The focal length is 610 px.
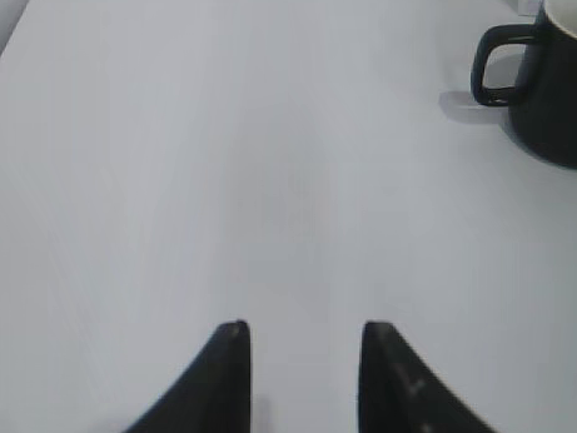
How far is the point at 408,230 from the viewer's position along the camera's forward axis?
35.1 cm

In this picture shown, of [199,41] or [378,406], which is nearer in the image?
[378,406]

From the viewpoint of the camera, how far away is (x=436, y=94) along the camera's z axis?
0.427 metres

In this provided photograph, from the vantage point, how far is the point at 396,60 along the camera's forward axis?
45.7 cm

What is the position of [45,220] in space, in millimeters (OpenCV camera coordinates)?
(-150, 3, 382)

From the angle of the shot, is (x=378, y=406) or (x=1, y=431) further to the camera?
(x=1, y=431)

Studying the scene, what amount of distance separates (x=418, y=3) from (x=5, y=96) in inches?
13.16

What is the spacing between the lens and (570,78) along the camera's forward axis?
33.5 cm

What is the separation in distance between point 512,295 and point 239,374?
248 millimetres

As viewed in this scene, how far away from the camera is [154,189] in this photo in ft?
1.284

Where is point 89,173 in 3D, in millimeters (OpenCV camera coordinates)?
(-131, -29, 406)

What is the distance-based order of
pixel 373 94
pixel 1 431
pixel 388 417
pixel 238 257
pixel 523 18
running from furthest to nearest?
pixel 523 18, pixel 373 94, pixel 238 257, pixel 1 431, pixel 388 417

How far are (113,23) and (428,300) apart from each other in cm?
36.7

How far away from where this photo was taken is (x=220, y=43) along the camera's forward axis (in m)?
0.491

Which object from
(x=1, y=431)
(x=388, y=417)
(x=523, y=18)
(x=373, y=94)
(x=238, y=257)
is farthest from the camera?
(x=523, y=18)

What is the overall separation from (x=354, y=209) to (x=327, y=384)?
11.1 centimetres

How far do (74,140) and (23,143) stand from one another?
0.037 metres

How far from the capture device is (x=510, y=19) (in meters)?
0.478

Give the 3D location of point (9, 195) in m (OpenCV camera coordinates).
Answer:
(-0.180, -0.013, 0.400)

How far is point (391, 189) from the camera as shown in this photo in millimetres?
373

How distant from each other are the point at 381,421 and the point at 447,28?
0.436 m

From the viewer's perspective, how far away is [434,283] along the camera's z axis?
1.072ft
